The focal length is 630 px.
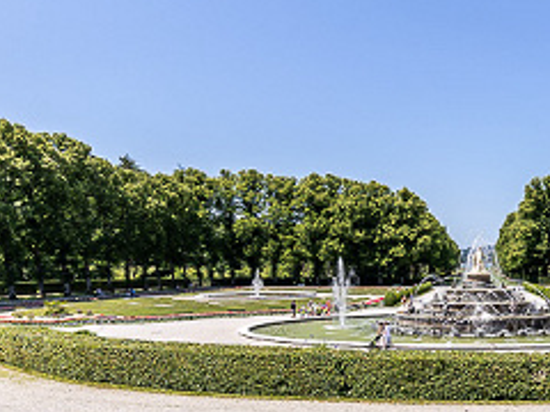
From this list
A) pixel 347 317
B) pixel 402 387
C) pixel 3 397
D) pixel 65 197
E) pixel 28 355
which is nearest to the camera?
pixel 402 387

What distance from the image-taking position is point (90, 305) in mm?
46274

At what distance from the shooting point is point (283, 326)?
2829cm

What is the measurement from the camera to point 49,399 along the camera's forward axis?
1534 centimetres

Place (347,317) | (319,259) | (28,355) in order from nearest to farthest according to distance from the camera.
(28,355), (347,317), (319,259)

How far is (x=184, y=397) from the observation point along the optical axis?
1482 cm

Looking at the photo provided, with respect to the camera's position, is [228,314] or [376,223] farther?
[376,223]

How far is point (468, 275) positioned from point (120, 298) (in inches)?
1386

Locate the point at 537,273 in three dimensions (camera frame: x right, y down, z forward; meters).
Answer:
(31.12, 8.22, 70.05)

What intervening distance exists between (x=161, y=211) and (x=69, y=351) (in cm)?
5040

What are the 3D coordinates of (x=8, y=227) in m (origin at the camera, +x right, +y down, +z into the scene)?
(-17.27, 1.50, 51.98)

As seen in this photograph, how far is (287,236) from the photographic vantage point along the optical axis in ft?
241

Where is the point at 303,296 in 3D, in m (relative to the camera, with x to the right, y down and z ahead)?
(2.72, 7.35, 52.77)

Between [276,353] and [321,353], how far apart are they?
105 centimetres

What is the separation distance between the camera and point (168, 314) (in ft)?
117

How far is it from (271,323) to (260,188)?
49.1 metres

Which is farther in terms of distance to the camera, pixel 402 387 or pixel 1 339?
pixel 1 339

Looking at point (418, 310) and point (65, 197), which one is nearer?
point (418, 310)

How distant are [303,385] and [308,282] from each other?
67.1 metres

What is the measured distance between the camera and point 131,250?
66.4 meters

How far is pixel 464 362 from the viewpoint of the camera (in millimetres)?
12398

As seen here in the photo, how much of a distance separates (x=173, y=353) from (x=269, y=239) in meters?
58.6

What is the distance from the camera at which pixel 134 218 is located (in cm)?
6652
